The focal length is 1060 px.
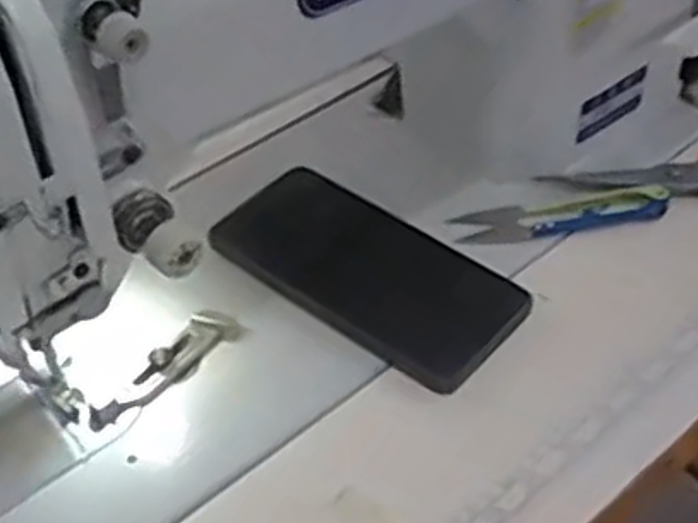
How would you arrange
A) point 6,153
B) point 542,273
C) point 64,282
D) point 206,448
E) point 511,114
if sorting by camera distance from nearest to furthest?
point 6,153 < point 64,282 < point 206,448 < point 542,273 < point 511,114

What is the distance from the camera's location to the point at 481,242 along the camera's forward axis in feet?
1.866

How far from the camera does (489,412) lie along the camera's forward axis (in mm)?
487

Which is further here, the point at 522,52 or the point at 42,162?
the point at 522,52

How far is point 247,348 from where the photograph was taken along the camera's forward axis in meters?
0.519

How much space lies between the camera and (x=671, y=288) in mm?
548

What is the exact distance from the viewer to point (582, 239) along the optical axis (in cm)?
56.9

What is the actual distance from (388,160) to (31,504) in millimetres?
316

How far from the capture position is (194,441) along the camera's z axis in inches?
18.99

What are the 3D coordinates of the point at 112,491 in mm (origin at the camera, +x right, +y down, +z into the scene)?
(-103, 100, 463)

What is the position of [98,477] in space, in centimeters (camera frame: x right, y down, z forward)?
(-11.0, 9.5, 46.8)

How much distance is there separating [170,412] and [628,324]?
0.230 metres

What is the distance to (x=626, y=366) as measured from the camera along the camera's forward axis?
51.1cm

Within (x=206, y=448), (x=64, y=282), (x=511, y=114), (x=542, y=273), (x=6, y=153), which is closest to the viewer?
(x=6, y=153)

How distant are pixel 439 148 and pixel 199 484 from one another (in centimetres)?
28.0

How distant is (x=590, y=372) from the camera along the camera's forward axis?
0.506 m

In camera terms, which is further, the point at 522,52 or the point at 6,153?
the point at 522,52

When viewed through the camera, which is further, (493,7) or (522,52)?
(522,52)

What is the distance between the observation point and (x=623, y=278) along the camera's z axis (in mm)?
552

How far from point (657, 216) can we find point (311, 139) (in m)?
0.226

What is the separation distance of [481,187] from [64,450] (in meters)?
0.267

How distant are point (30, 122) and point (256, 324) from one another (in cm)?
19.3

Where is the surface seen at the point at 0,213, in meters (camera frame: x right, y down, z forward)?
(-0.121, -0.017, 0.371)
